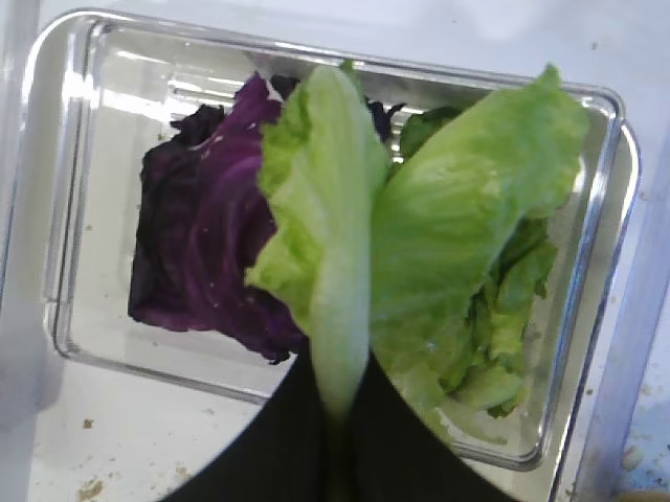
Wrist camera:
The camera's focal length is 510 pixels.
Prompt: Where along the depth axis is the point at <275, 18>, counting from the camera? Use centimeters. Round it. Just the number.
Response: 23

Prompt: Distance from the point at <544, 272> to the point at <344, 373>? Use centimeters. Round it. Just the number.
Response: 13

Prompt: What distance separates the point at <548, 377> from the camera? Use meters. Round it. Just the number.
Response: 0.22

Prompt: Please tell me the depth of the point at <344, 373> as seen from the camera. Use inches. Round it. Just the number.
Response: 4

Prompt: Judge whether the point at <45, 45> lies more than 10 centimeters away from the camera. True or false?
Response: True

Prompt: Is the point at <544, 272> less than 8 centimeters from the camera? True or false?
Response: False

